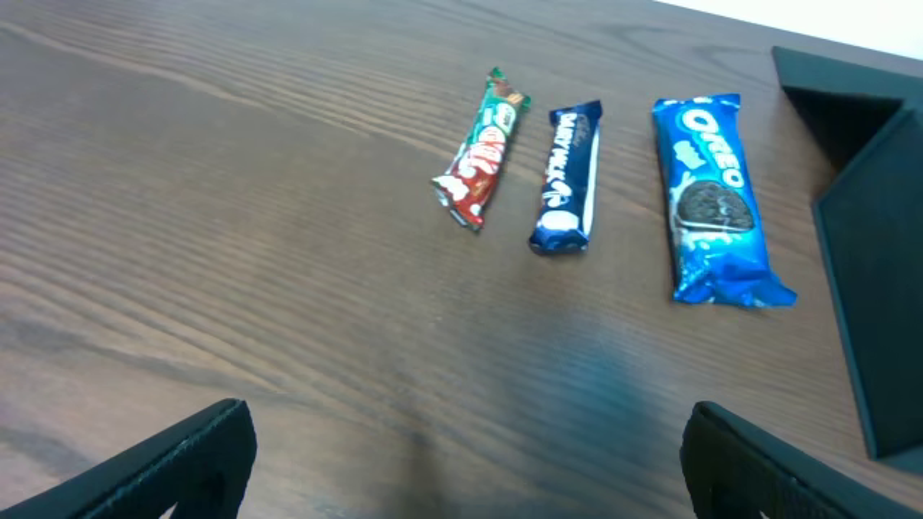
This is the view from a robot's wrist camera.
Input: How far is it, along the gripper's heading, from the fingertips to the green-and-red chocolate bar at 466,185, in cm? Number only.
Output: 19.2
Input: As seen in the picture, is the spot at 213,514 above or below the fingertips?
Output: below
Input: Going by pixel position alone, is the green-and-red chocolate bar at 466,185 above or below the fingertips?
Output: above
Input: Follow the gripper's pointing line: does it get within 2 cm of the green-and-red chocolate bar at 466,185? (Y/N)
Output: Y
